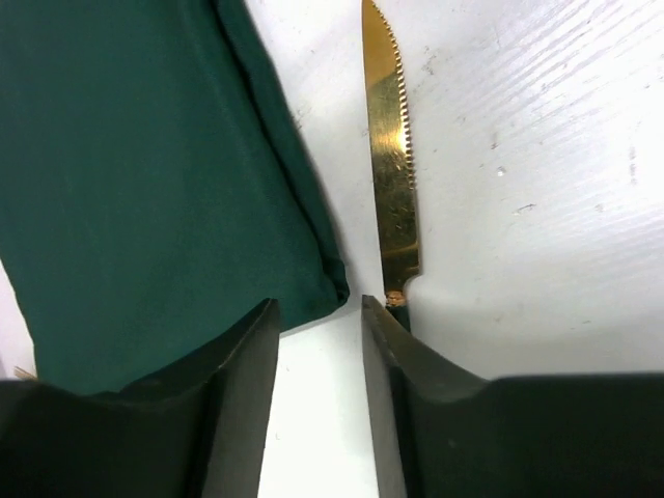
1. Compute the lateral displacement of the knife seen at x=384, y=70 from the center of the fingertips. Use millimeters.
Should be 24 mm right.
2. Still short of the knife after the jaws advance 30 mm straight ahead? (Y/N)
Y
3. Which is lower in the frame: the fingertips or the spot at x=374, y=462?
In the frame, the spot at x=374, y=462 appears lower than the fingertips.
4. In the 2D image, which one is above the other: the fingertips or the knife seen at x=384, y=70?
The knife seen at x=384, y=70 appears above the fingertips in the 2D image.
